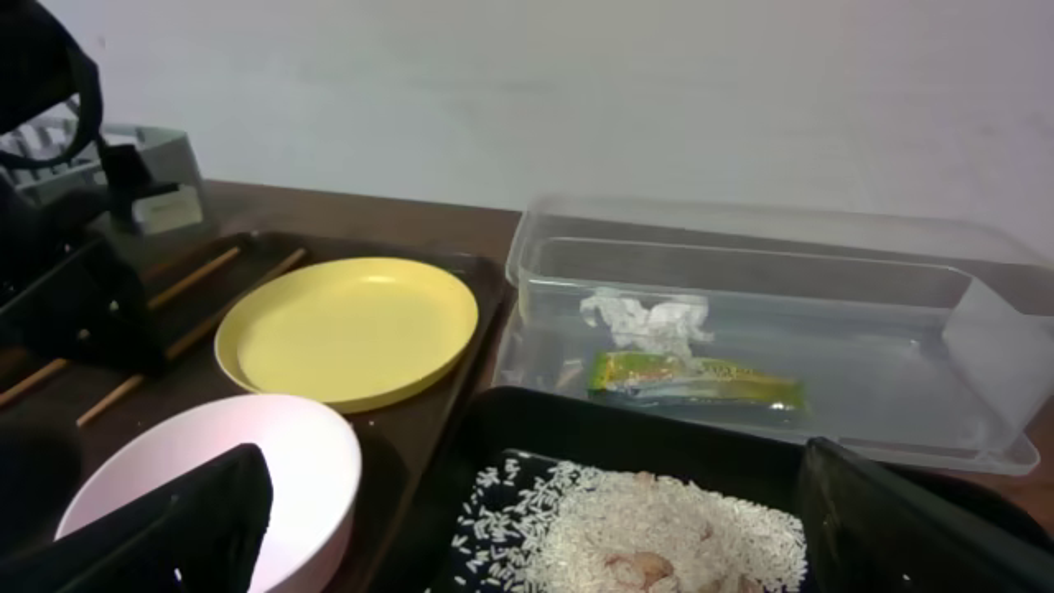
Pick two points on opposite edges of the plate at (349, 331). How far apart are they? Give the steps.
True size: about 18.0 cm
Edges: (215, 345), (475, 327)
Apparent size = sqrt((475 - 215)^2 + (345 - 327)^2) = 261 px
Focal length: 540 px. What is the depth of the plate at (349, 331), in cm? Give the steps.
Distance from the camera = focal length * true size / apparent size = 540 * 18.0 / 261 = 37.2 cm
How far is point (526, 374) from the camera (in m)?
0.366
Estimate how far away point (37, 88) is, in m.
0.277
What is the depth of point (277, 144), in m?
0.648
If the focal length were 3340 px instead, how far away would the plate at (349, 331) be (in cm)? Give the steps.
Distance from the camera = focal length * true size / apparent size = 3340 * 18.0 / 261 = 230.3 cm
